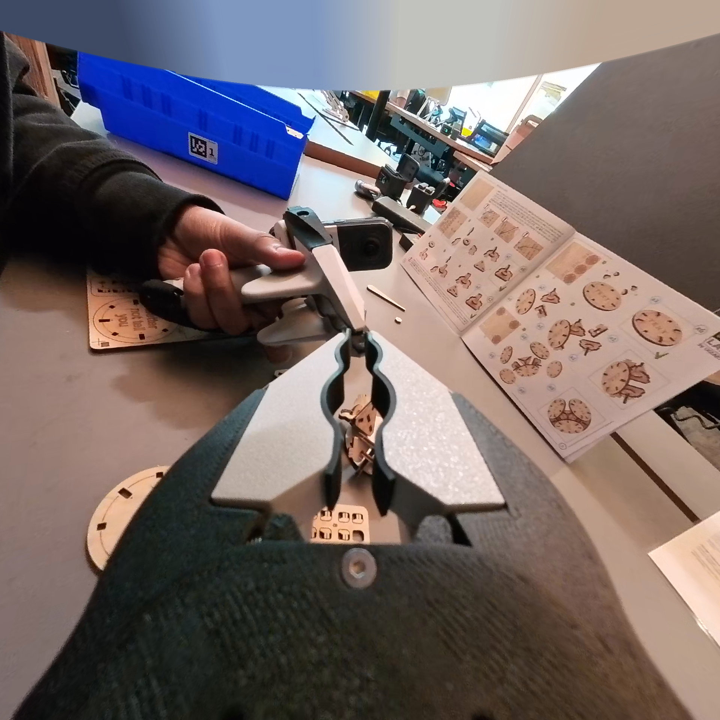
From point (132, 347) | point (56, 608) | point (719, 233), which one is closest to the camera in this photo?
point (56, 608)

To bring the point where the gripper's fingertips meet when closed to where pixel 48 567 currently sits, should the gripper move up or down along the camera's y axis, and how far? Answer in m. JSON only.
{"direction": "down", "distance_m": 0.105}

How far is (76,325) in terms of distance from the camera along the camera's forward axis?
214mm

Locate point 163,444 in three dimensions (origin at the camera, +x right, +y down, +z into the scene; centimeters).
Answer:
(-11.8, 5.1, 18.2)

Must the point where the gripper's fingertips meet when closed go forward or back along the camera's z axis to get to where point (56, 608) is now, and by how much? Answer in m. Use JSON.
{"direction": "back", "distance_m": 0.028}

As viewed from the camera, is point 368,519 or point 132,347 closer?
point 368,519

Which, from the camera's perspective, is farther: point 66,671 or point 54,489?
point 54,489

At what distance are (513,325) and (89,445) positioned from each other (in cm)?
39.2

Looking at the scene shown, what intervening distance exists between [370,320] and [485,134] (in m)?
3.394

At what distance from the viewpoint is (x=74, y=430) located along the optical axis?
0.170 m

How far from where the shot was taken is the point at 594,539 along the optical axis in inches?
9.97

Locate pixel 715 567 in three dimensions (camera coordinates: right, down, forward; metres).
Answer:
(0.331, 0.193, 0.281)

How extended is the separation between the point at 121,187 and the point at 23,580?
0.231 meters

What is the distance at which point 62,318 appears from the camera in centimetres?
21.3

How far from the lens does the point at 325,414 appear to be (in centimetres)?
8.6

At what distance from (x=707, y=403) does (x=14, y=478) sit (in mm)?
2345

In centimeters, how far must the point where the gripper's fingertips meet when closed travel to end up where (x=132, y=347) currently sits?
17.7

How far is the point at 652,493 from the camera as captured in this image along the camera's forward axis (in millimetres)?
326

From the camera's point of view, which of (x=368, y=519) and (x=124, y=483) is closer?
(x=124, y=483)

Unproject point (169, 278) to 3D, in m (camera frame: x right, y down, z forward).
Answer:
(-0.143, -0.061, 0.226)

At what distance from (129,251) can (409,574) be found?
0.902 ft

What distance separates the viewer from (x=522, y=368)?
0.343m

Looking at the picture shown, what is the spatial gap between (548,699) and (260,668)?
0.121ft

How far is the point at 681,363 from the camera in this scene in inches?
10.21

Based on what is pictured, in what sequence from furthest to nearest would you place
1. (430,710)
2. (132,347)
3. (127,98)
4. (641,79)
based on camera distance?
(127,98)
(641,79)
(132,347)
(430,710)

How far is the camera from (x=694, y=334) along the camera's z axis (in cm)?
25.6

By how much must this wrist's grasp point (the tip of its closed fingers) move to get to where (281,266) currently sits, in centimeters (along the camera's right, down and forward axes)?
(-4.8, -4.2, 2.9)
